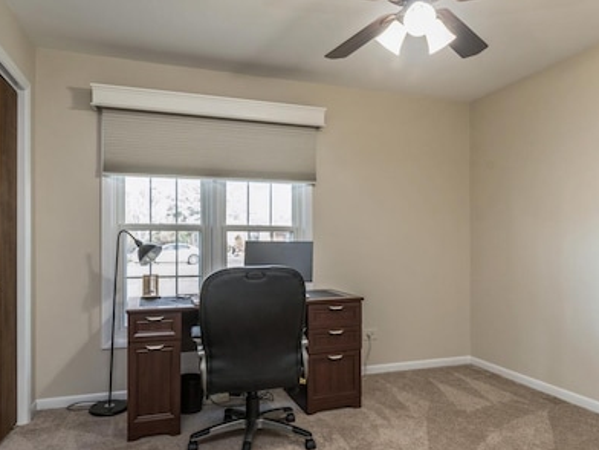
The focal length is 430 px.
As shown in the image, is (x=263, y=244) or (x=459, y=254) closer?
(x=263, y=244)

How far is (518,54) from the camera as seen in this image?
320 centimetres

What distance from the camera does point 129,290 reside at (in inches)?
132

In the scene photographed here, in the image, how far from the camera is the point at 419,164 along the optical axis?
4.13 metres

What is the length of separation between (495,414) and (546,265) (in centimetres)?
127

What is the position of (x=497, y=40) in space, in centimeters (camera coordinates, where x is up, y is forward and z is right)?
(127, 299, 137)

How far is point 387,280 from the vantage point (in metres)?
3.97

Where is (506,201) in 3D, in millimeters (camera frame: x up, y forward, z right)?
(209, 3827, 1865)

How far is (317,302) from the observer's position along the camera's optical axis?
9.89 feet

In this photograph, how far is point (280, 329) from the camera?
232 centimetres

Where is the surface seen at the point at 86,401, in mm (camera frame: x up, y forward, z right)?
(-1299, 3146, -1561)

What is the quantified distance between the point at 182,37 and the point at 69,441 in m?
2.68

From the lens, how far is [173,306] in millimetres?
2703

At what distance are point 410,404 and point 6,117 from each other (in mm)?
3284

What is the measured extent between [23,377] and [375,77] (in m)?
3.42

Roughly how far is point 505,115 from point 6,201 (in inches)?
154

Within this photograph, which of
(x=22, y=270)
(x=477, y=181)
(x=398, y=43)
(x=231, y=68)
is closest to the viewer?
(x=398, y=43)

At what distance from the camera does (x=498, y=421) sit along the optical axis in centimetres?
279

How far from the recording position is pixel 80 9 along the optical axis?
2.68m

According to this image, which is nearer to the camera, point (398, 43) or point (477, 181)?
point (398, 43)

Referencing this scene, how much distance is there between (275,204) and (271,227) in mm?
209

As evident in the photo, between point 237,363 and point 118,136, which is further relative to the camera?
point 118,136

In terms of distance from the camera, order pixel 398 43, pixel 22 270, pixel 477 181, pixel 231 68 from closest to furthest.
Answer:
1. pixel 398 43
2. pixel 22 270
3. pixel 231 68
4. pixel 477 181
